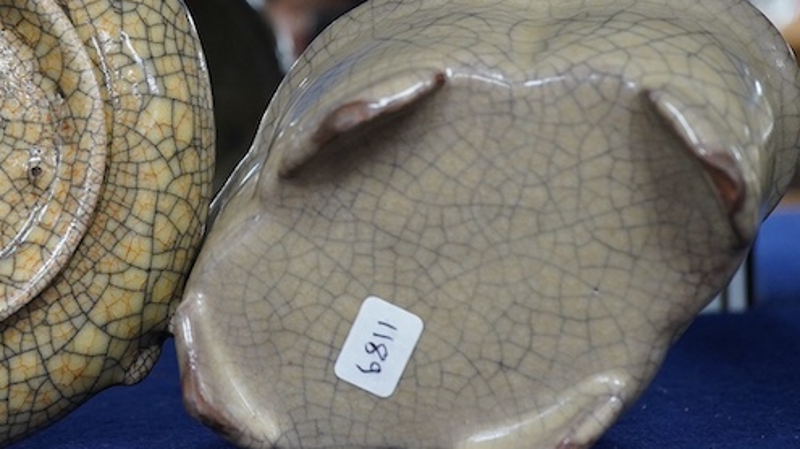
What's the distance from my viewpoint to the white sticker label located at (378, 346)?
Around 45.5 cm.
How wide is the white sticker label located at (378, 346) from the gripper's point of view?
1.5 cm, roughly.
